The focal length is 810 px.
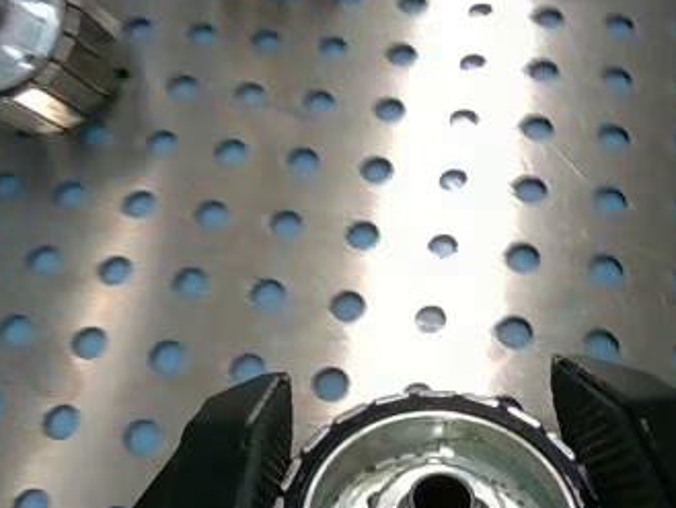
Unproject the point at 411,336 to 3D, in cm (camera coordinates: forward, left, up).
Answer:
(15.5, -1.4, -1.6)

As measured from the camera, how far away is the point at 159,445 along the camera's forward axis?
150 millimetres

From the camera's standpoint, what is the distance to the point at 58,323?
163mm

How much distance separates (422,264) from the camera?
0.161 meters

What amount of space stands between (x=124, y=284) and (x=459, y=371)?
0.069 metres

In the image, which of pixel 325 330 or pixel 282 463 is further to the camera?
pixel 325 330

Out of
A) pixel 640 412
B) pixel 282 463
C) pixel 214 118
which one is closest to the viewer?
pixel 640 412

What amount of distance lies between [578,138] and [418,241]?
0.041 m

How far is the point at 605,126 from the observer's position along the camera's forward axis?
173 mm

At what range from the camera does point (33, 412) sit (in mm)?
155

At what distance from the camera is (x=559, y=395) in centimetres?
11.8

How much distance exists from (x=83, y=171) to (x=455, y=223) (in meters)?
0.082

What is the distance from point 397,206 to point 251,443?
0.086 m

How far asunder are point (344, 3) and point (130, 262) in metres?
0.082

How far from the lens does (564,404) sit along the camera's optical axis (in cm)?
11.6

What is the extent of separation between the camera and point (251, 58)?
0.190 metres

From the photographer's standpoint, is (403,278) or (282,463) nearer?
(282,463)

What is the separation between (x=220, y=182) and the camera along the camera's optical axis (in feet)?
0.571

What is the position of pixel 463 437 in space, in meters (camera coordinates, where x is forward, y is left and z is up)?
(0.099, -0.015, -0.022)

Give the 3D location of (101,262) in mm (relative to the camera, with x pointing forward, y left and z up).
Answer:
(169, 49, -2)

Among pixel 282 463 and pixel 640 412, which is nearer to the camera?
pixel 640 412

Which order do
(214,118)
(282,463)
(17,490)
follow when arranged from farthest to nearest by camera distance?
(214,118)
(17,490)
(282,463)
